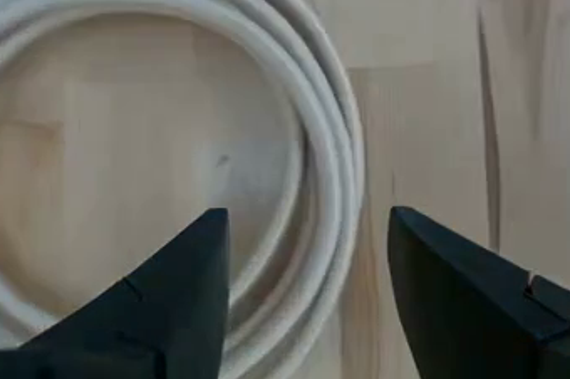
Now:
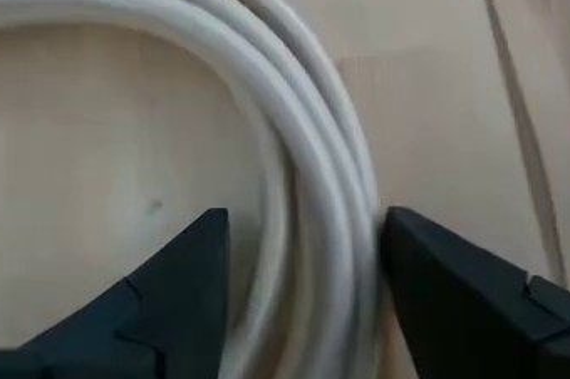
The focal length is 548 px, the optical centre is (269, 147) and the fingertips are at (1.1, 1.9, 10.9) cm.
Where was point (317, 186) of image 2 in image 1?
[322, 160]
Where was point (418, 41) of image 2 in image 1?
[424, 59]
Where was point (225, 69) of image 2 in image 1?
[263, 64]
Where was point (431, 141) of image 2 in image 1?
[421, 137]
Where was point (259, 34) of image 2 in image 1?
[290, 41]
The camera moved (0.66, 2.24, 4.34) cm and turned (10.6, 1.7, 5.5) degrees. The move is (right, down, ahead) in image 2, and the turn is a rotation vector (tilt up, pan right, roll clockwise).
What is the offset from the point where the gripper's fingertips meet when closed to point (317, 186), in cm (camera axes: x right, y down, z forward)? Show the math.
In image 1: (322, 160)
Lens distortion: small
Corrected for the turn = (322, 160) rotated by (-10.6, -1.7, -5.5) degrees = (313, 258)
Shift in y = 258 - 186 = 72 px
Pixels from centre = 258 - 147 = 111 px
Depth = (focal length * move down - pixels from centre * move ahead) / shift = (548 * 2.24 - 111 * 4.34) / 72 = (1227.52 - 481.74) / 72 = 745.78 / 72 = 10.4 cm
Right of the camera = (x - centre x) * depth / focal length = (317 - 269) * 10.4 / 548 = 0.9 cm
Down from the camera = (y - centre y) * depth / focal length = (186 - 147) * 10.4 / 548 = 0.7 cm
From the fingertips = (right, down, depth) - fingertips = (0.9, 0.7, 10.4) - (1.1, 1.9, 10.9) = (-0.2, -1.2, -0.5) cm
Between the fingers? maybe
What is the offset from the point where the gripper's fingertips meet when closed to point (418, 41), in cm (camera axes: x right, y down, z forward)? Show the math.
In image 1: (424, 59)
Lens distortion: small
Corrected for the turn = (424, 59) rotated by (-10.6, -1.7, -5.5) degrees = (400, 148)
Shift in y = 148 - 41 = 107 px
Pixels from centre = 148 - 147 = 1 px
Depth = (focal length * move down - pixels from centre * move ahead) / shift = (548 * 2.24 - 1 * 4.34) / 107 = (1227.52 - 4.34) / 107 = 1223.18 / 107 = 11.4 cm
Right of the camera = (x - centre x) * depth / focal length = (418 - 269) * 11.4 / 548 = 3.1 cm
Down from the camera = (y - centre y) * depth / focal length = (41 - 147) * 11.4 / 548 = -2.2 cm
From the fingertips = (right, down, depth) - fingertips = (3.1, -2.2, 11.4) - (1.1, 1.9, 10.9) = (2.0, -4.1, 0.5) cm
Between the fingers? no
